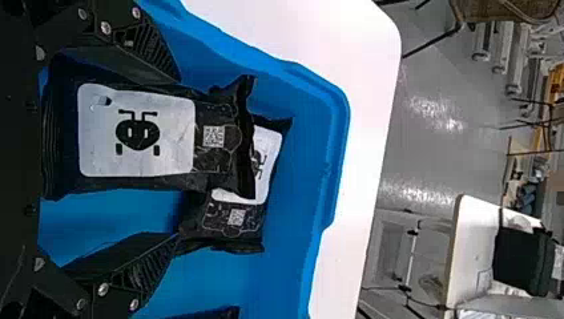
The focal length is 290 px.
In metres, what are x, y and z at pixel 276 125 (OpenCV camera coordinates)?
(-0.006, -0.029, 0.258)

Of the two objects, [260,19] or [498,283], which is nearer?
[260,19]

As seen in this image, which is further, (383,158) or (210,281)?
(383,158)

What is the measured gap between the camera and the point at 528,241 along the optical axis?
1012 mm

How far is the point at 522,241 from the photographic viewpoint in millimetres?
1026

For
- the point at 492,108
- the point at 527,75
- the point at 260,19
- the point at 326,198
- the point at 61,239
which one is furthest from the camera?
the point at 527,75

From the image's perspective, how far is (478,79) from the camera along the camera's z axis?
2832 millimetres

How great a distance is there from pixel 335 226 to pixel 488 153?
3.611 metres

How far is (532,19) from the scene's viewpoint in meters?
1.254

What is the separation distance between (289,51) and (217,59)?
13.5 cm

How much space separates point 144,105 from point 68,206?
0.290 ft

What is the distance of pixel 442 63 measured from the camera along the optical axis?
7.494 feet

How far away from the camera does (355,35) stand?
37.2 centimetres

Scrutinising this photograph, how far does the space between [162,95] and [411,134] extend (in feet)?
7.013

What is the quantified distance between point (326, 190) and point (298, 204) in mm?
29

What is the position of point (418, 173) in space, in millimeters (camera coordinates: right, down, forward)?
(1030, 114, 2173)

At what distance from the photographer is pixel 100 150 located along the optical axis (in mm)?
171

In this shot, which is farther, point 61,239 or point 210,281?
point 210,281

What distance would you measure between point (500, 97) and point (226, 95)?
13.467 ft

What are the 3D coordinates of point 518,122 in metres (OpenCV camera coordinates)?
(3.161, -0.477, 3.820)

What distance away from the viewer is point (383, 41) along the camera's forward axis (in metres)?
0.413

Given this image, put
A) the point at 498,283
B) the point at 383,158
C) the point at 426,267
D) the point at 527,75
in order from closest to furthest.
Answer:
1. the point at 498,283
2. the point at 383,158
3. the point at 426,267
4. the point at 527,75

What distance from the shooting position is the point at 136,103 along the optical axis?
0.174 metres
